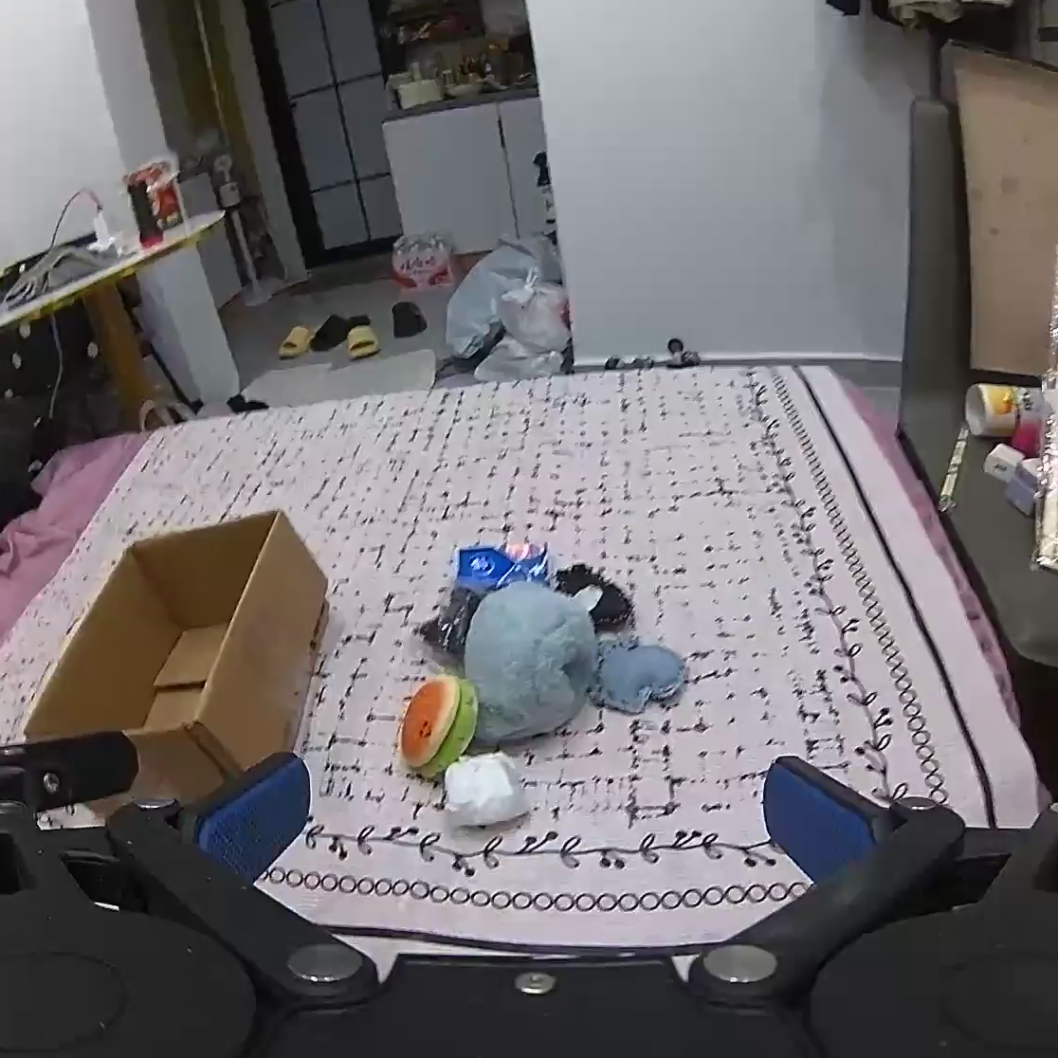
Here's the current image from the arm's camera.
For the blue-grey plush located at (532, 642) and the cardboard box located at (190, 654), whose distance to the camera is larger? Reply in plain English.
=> The cardboard box is more distant.
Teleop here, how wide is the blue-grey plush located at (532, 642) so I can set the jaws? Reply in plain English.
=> Approximately 0.081 meters.
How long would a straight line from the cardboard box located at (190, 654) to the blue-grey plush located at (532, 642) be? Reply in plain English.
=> About 0.303 meters apart.
